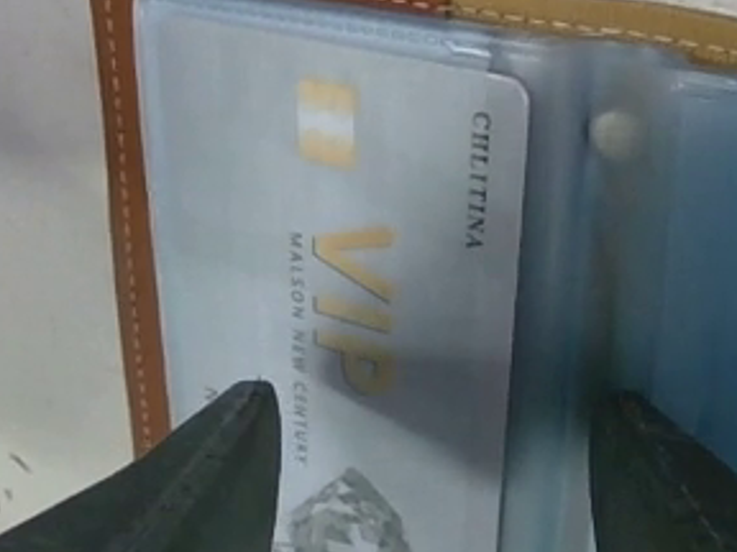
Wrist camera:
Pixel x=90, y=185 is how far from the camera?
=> 7.4 inches
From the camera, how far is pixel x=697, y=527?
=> 3.6 inches
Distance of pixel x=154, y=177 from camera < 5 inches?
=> nope
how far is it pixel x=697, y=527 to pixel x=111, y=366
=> 5.3 inches
